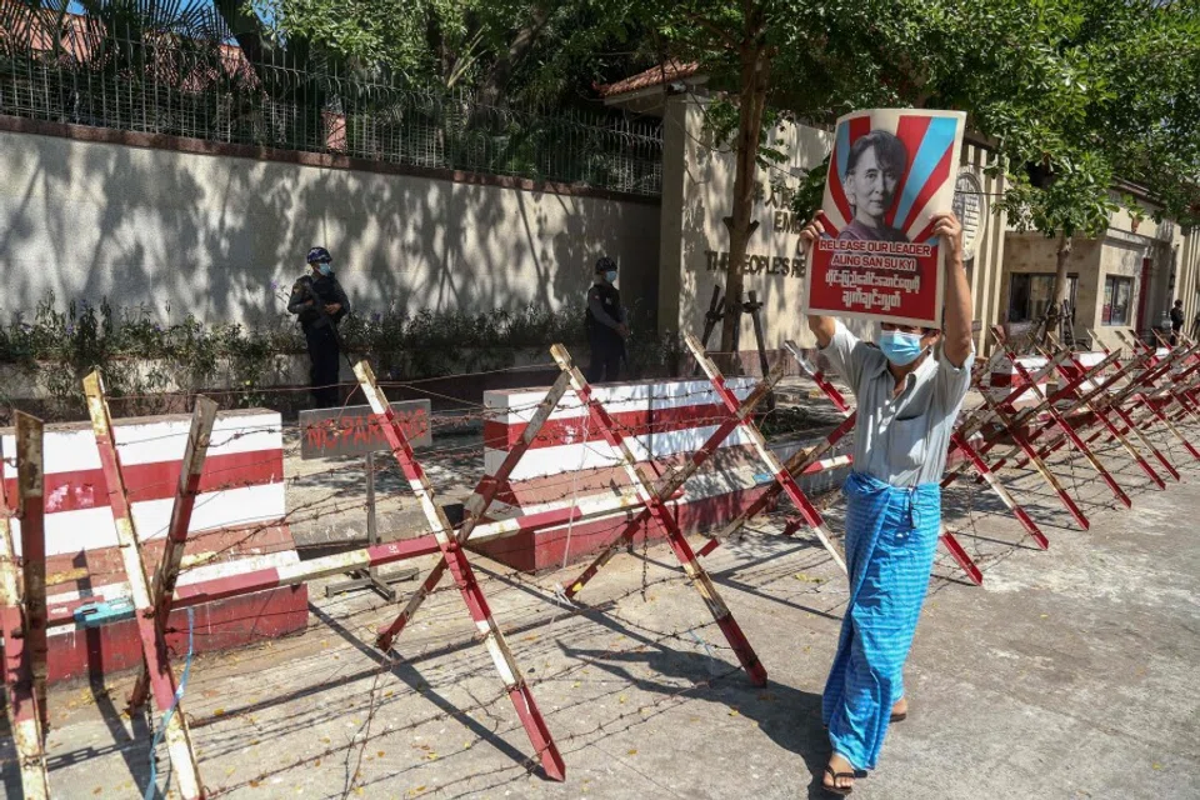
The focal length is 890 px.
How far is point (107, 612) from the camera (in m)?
3.598
